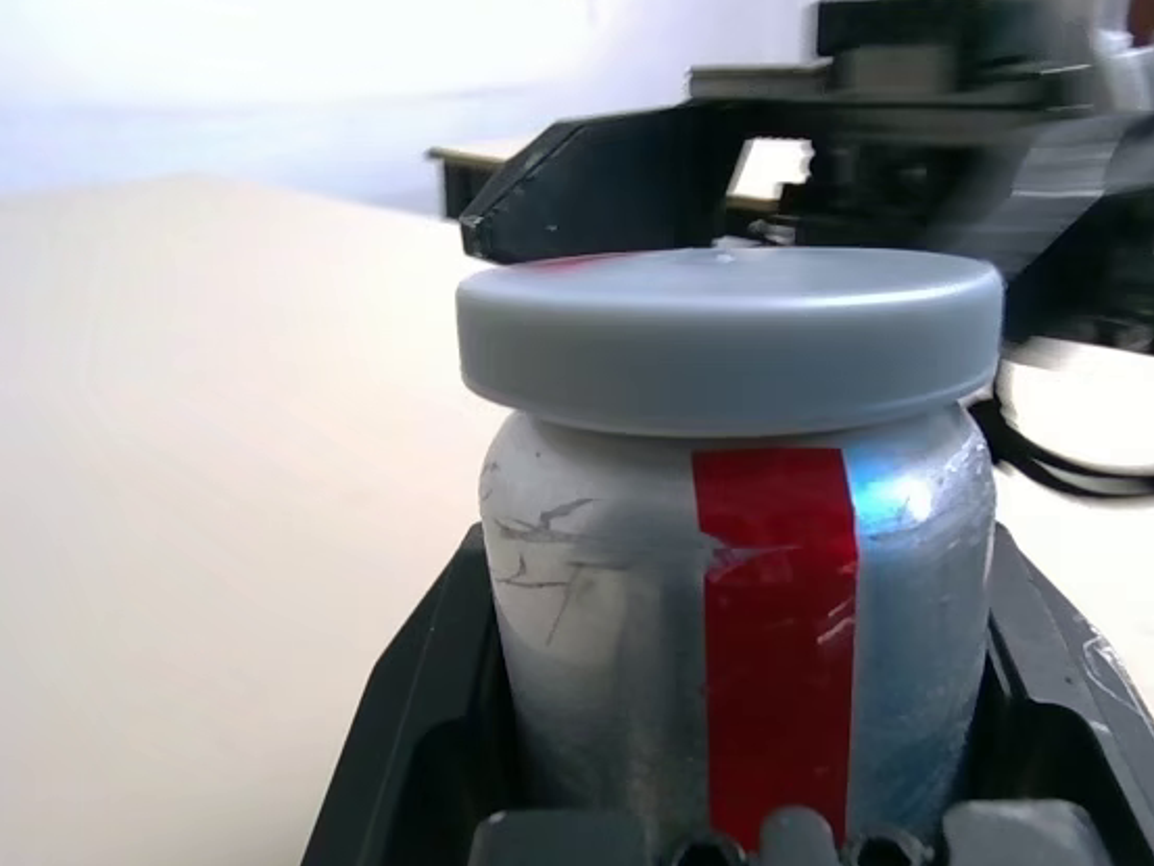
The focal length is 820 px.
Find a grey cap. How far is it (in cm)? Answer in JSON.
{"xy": [729, 337], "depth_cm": 7.0}
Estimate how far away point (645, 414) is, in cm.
7.3
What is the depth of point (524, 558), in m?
0.081
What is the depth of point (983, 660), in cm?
8.8
